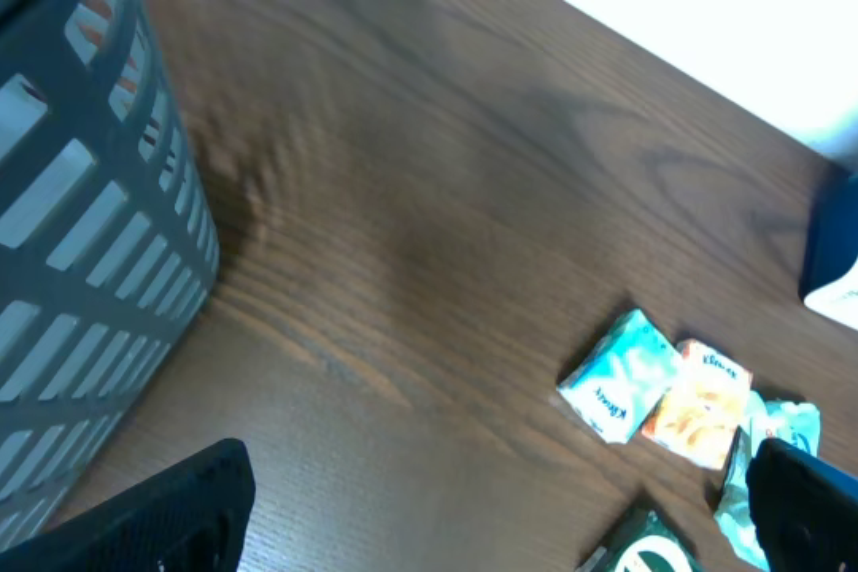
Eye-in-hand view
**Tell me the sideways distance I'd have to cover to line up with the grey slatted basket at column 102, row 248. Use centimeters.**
12.5 cm left

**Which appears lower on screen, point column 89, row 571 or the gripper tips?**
point column 89, row 571

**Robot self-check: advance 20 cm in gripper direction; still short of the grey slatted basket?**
nope

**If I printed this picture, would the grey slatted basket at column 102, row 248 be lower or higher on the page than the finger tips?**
higher

